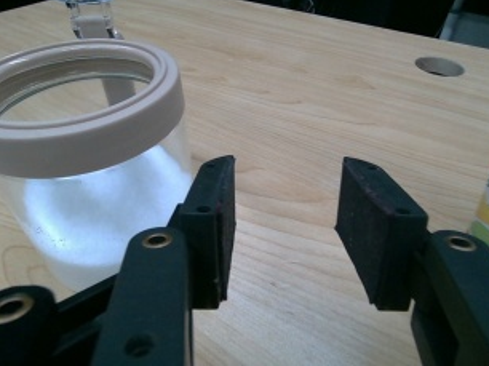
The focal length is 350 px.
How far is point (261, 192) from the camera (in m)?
0.22
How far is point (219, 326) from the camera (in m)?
0.15
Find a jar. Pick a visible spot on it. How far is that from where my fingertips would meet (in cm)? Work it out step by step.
Where the fingertips would meet: at (287, 194), depth ≈ 11.2 cm
Jar: at (85, 159), depth ≈ 10.8 cm
Ahead = object depth - fingertip depth = 10.8 - 11.2 = -0.4 cm
Right of the fingertips ≈ -6.3 cm
Down from the fingertips ≈ -1.1 cm
Total distance = √(ahead² + right² + down²) = √((-0.4)² + (-6.3)² + (-1.1)²) = 6.4 cm
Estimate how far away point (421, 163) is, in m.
0.24
